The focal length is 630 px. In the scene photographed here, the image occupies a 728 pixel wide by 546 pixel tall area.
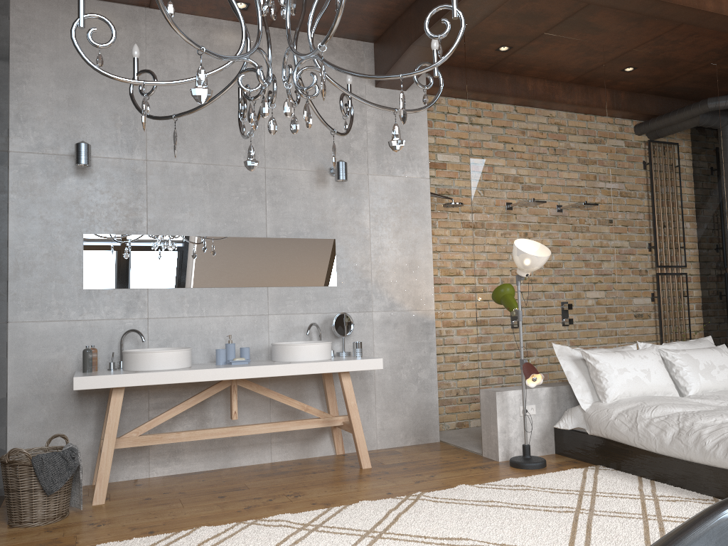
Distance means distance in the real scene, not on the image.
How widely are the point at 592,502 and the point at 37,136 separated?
4.17 metres

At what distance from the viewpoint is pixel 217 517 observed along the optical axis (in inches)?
136

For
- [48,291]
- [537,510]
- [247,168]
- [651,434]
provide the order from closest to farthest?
[247,168]
[537,510]
[651,434]
[48,291]

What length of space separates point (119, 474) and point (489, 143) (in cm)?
362

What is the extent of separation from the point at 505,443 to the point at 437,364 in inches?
53.6

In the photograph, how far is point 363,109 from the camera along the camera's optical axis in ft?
17.1

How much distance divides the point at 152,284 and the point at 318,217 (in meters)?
1.37

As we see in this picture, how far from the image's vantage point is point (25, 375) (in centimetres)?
412

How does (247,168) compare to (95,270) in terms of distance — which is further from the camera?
(95,270)

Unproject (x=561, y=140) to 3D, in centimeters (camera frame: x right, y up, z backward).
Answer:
(164, 110, -522)

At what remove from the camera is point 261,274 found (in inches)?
188

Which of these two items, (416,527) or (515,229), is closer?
(416,527)

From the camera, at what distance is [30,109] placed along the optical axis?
13.9ft

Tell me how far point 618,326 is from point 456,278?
148 cm

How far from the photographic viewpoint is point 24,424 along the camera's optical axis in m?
4.10

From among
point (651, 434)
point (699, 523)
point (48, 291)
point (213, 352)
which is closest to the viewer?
point (699, 523)

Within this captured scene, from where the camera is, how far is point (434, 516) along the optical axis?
10.9 ft

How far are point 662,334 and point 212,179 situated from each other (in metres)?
4.01

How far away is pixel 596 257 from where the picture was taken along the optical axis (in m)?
5.27

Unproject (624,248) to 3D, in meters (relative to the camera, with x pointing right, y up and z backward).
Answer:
(2.23, 0.21, -5.40)

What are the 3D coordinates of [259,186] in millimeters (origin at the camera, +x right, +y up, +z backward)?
(-803, 661, -4827)

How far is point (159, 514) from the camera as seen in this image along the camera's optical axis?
3.53 metres
